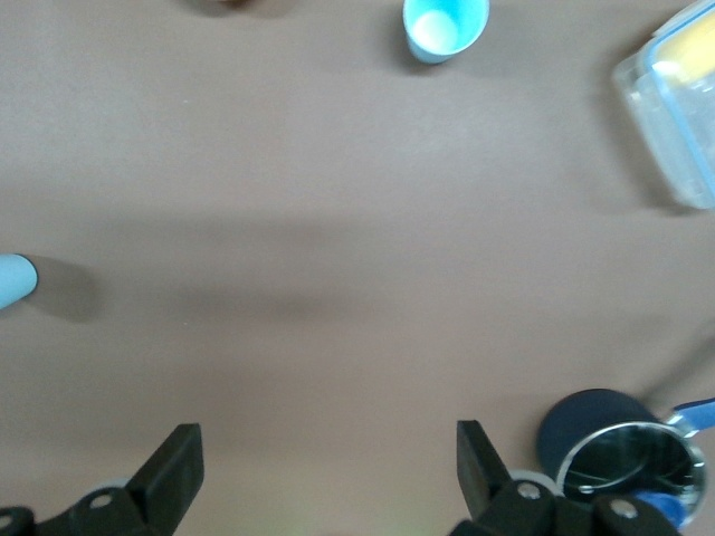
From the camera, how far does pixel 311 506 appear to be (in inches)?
24.80

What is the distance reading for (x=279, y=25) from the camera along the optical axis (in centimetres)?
48.0

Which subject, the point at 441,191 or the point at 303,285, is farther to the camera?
the point at 303,285

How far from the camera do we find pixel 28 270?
0.537 metres

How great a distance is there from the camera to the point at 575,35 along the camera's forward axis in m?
0.472

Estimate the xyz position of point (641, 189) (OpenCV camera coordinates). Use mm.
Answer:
(333, -95, 507)

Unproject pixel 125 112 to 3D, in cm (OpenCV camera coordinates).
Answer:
(-27.8, -18.7, 50.8)

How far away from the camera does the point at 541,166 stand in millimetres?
506

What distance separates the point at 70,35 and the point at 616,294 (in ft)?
2.359

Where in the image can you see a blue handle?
(699, 415)

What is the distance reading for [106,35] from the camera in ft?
1.603

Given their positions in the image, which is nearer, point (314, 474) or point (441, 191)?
point (441, 191)

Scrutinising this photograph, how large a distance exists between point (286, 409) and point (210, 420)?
4.33 inches

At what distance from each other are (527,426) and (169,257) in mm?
526

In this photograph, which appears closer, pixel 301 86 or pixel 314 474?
pixel 301 86

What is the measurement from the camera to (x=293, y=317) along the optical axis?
561 millimetres

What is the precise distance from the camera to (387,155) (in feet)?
1.671

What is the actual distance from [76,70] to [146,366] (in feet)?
1.236
